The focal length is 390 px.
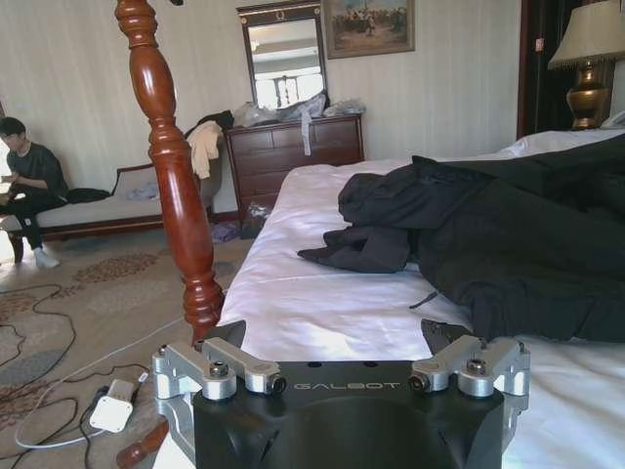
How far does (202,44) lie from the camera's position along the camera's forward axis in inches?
138.93

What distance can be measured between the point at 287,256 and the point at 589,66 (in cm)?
271.9

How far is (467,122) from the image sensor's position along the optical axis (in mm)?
3763

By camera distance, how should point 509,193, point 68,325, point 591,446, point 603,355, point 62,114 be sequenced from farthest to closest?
point 62,114
point 68,325
point 509,193
point 603,355
point 591,446

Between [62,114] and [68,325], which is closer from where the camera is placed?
[68,325]

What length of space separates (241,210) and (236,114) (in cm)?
83.8

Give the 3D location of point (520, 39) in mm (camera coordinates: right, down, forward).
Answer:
(1902, -1844, 3520)

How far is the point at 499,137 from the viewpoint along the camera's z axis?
12.478 feet

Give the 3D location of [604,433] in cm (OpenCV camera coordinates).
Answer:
(20.9, 14.0, 27.5)

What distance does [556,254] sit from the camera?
41.0 cm

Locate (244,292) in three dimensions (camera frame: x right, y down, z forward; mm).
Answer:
(-96, 73, 526)

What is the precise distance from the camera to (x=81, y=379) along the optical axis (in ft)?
4.900

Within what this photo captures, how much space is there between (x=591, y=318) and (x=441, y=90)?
12.373 ft

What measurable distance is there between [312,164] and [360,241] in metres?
2.889

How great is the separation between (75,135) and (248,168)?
73.50 inches

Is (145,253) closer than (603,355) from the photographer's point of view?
No

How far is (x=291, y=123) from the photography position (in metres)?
3.262

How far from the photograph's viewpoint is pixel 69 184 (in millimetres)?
3893

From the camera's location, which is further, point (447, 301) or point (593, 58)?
point (593, 58)

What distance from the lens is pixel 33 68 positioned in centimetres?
359.0

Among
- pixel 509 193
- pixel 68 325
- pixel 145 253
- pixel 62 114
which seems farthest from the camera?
pixel 62 114

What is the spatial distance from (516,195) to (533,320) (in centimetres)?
15.1

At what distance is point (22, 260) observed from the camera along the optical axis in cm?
332.7
